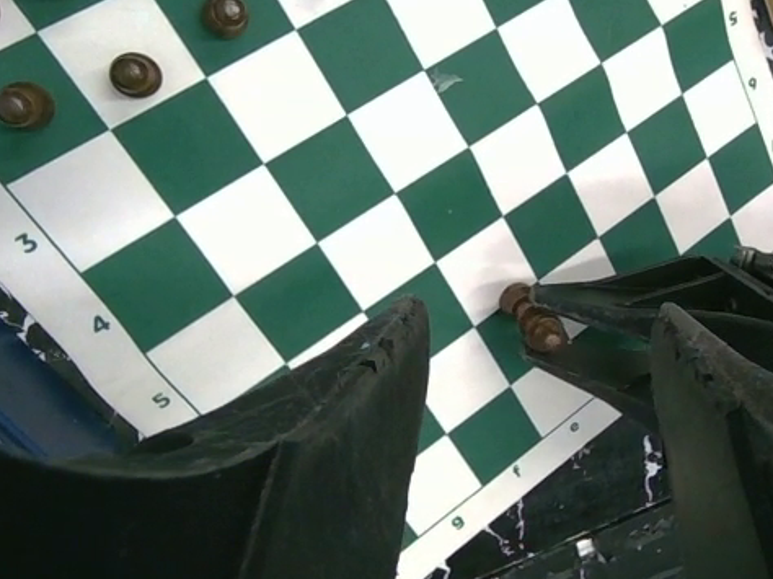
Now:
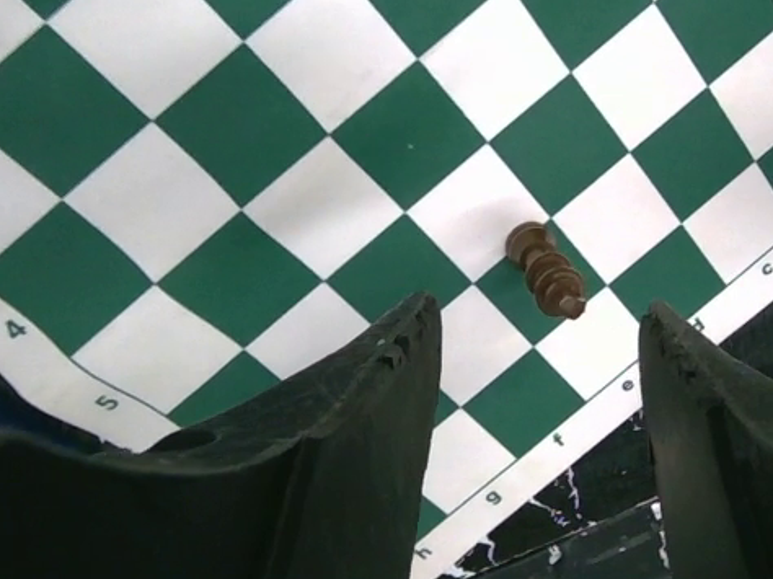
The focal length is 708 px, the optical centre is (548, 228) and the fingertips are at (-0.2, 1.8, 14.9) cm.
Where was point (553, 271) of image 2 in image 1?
[540, 317]
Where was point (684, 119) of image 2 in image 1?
[636, 218]
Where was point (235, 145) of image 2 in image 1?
[322, 192]
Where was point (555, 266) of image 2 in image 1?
[541, 313]
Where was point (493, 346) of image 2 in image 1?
[480, 382]
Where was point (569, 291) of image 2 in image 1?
[553, 331]
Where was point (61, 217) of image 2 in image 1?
[169, 231]
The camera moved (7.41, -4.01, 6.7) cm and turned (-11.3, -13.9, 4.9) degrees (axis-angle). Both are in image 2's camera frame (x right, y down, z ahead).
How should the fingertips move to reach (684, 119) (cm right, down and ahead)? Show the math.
Match in image 1: (636, 218)
Lens distortion: small
Corrected for the turn = (636, 218) rotated by (11.3, 13.9, -4.9) degrees = (817, 54)
Parallax in x = 817 - 684 = 133 px
Pixels from centre = 817 - 548 = 269 px
Depth = (focal length * move right - pixels from centre * move ahead) / parallax = (708 * 7.41 - 269 * 6.7) / 133 = (5246.28 - 1802.3) / 133 = 3443.98 / 133 = 25.9 cm
Right of the camera = (x - centre x) * depth / focal length = (684 - 548) * 25.9 / 708 = 5.0 cm
Down from the camera = (y - centre y) * depth / focal length = (119 - 228) * 25.9 / 708 = -4.0 cm
Offset = (right, down, depth) - fingertips = (5.0, -4.0, 25.9) - (-0.2, 1.8, 14.9) = (5.2, -5.8, 11.0) cm
Between the fingers? no
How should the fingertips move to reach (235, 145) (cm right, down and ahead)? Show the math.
Match in image 1: (322, 192)
Lens distortion: small
Corrected for the turn = (322, 192) rotated by (11.3, 13.9, -4.9) degrees = (490, 65)
Parallax in x = 490 - 235 = 255 px
Pixels from centre = 490 - 548 = -58 px
Depth = (focal length * move right - pixels from centre * move ahead) / parallax = (708 * 7.41 - (-58) * 6.7) / 255 = (5246.28 - (-388.6)) / 255 = 5634.88 / 255 = 22.1 cm
Right of the camera = (x - centre x) * depth / focal length = (235 - 548) * 22.1 / 708 = -9.8 cm
Down from the camera = (y - centre y) * depth / focal length = (145 - 228) * 22.1 / 708 = -2.6 cm
Offset = (right, down, depth) - fingertips = (-9.8, -2.6, 22.1) - (-0.2, 1.8, 14.9) = (-9.6, -4.4, 7.2) cm
Between the fingers? no
